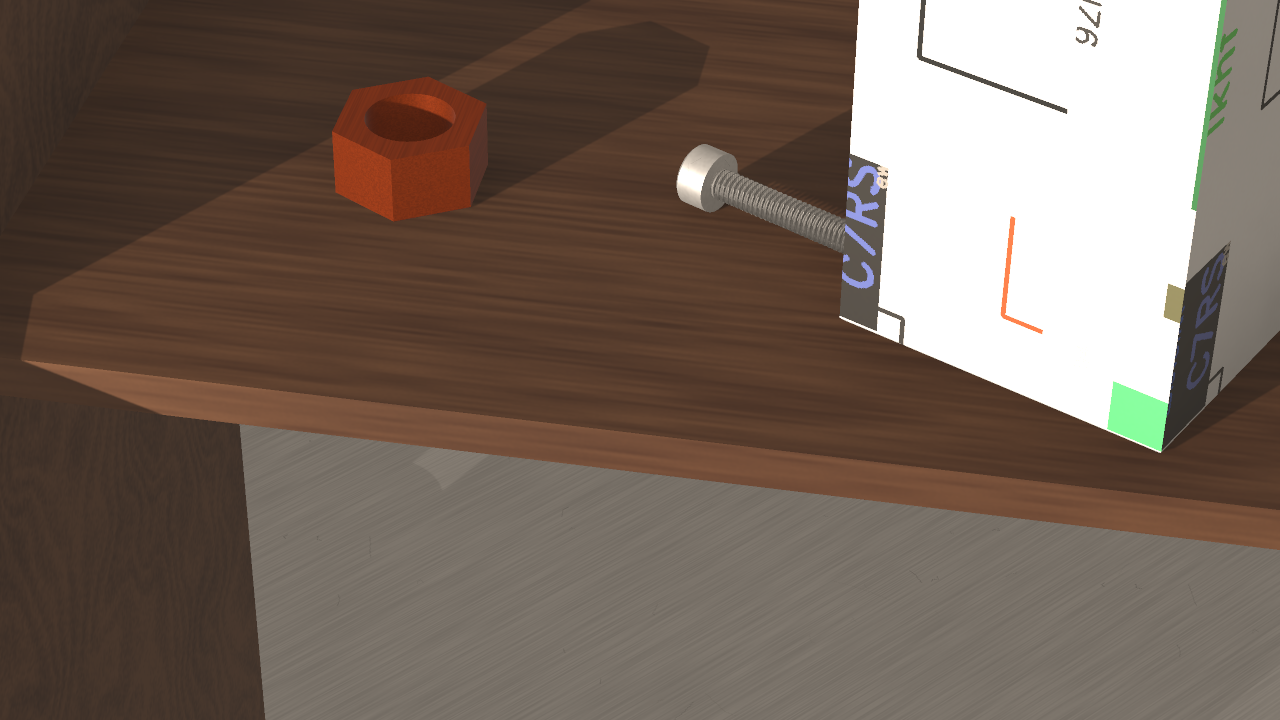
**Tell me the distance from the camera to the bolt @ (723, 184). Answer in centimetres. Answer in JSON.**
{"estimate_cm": 54.3}

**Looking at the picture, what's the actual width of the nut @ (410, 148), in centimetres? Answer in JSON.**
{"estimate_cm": 2.8}

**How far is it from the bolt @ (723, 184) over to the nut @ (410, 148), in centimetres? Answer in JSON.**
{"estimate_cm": 5.7}

